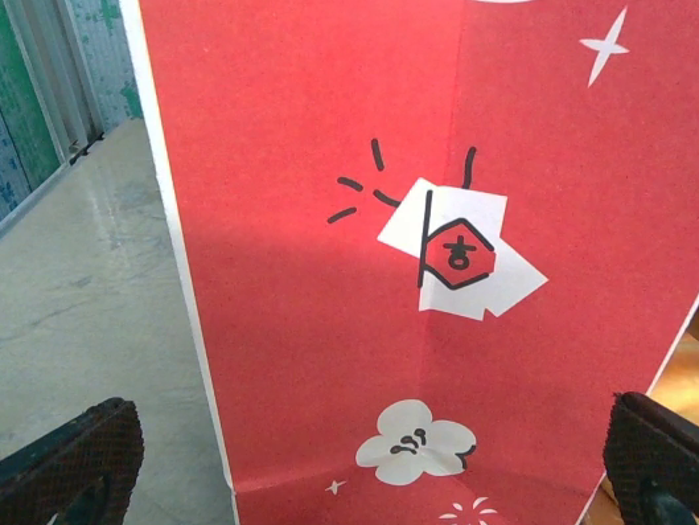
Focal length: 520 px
Depth estimate for the bag at [341, 323], please.
A: 24.3 cm B: 17.1 cm C: 12.1 cm D: 8.5 cm
C
In terms of distance to the camera, which is greater: point [284, 331] or point [37, 466]?
A: point [284, 331] B: point [37, 466]
A
What is the distance between the camera and point [246, 204]?
A: 6.3 cm B: 9.7 cm C: 14.8 cm
B
Is point [459, 419] less than 6 cm away from where the picture was taken?
A: No B: Yes
A
Which is farther away in this picture, point [112, 228] or point [106, 288]?
A: point [112, 228] B: point [106, 288]
A
Please tell me the depth of point [87, 345] as seen from the camera.
A: 26.3 cm B: 18.1 cm
A
Point [37, 466] to the bag at [341, 323], how far?
A: 4.1 cm B: 6.5 cm
B
